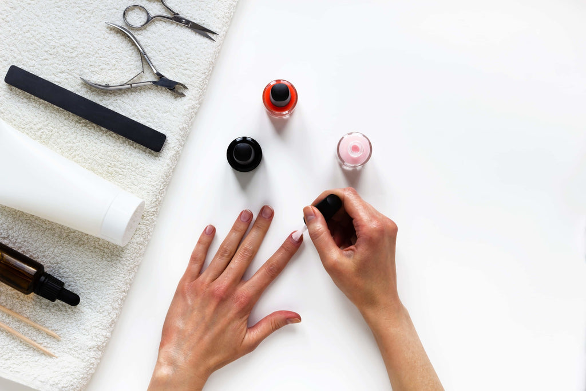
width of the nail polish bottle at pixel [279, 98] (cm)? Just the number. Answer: 3.3
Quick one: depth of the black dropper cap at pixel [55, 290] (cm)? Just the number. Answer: 50.8
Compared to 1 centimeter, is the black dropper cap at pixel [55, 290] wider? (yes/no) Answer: yes
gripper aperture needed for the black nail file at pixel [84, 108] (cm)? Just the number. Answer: 1.9
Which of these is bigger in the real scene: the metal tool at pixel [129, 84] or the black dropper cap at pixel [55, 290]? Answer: metal tool
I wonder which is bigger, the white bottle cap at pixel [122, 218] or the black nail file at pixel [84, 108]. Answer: black nail file
